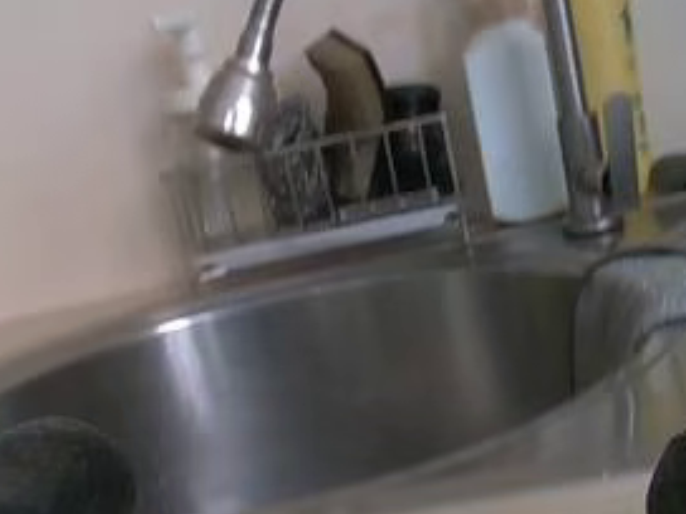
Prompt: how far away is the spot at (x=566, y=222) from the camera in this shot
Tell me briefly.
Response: The range from the camera to the spot at (x=566, y=222) is 64.2 cm.

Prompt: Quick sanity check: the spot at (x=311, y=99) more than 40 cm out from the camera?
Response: yep

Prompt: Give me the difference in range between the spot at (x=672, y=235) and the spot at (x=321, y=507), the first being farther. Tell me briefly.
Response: The range offset of the spot at (x=672, y=235) beyond the spot at (x=321, y=507) is 29.2 cm.

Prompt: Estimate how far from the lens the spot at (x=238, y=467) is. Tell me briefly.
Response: Looking through the camera, the spot at (x=238, y=467) is about 64.7 cm away.

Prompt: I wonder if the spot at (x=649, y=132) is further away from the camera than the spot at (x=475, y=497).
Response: yep

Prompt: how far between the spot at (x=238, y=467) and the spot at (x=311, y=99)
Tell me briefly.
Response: As the crow flies, the spot at (x=238, y=467) to the spot at (x=311, y=99) is 25.4 cm.

